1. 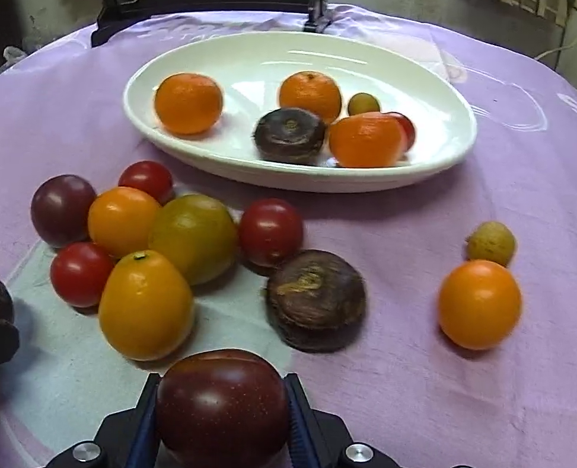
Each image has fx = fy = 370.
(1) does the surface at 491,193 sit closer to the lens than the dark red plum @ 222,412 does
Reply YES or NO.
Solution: NO
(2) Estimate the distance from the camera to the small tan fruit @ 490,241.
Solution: 0.165 m
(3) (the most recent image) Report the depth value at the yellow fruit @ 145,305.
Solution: 0.114 m
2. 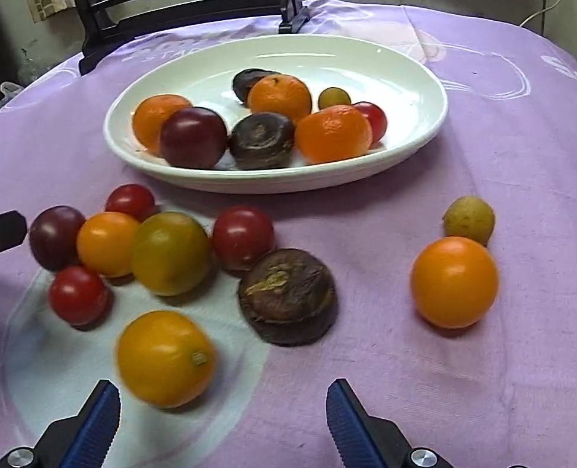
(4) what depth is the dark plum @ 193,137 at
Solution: 0.196 m
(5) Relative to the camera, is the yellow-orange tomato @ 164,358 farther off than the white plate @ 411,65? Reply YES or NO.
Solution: NO
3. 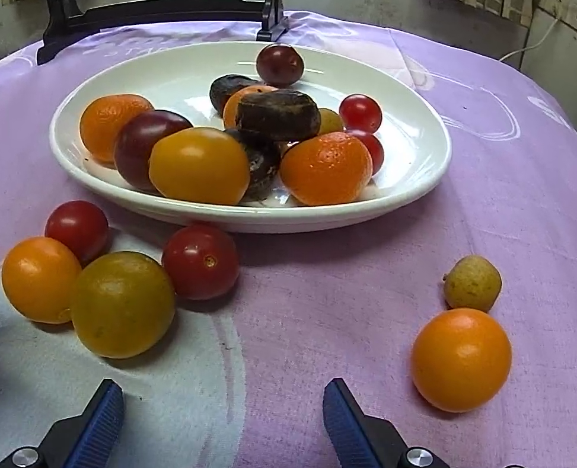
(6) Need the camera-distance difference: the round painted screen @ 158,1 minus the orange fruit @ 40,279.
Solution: 0.322 m
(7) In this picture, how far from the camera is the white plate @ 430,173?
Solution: 0.173 m
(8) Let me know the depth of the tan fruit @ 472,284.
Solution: 0.143 m
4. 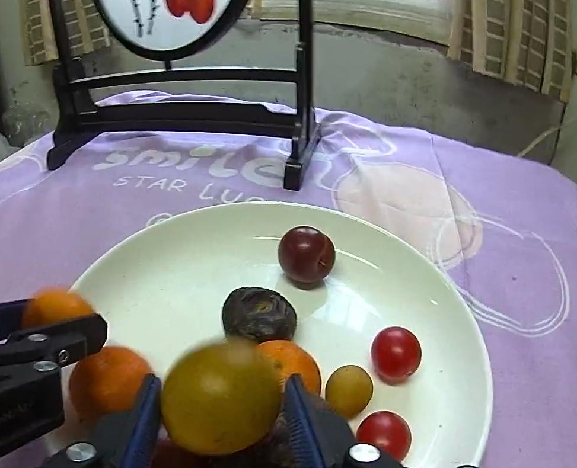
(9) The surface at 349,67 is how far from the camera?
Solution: 0.941 m
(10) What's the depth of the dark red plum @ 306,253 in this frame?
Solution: 0.240 m
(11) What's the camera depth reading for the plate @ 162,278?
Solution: 0.245 m
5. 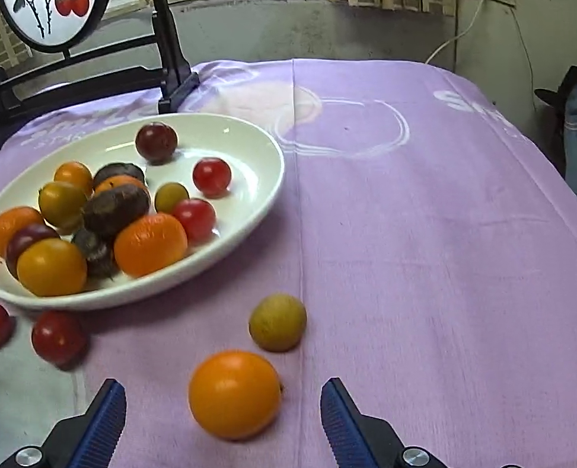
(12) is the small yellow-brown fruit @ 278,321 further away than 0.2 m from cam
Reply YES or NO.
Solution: NO
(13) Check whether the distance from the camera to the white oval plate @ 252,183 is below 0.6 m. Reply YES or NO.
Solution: YES
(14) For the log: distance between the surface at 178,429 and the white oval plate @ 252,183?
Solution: 0.188 m
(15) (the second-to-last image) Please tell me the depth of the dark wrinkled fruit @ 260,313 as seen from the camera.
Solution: 0.200 m
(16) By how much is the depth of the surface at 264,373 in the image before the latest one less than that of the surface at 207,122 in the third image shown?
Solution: 0.141 m
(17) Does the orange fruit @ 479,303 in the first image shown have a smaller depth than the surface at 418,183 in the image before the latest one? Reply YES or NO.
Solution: YES
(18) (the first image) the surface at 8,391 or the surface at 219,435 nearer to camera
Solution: the surface at 219,435
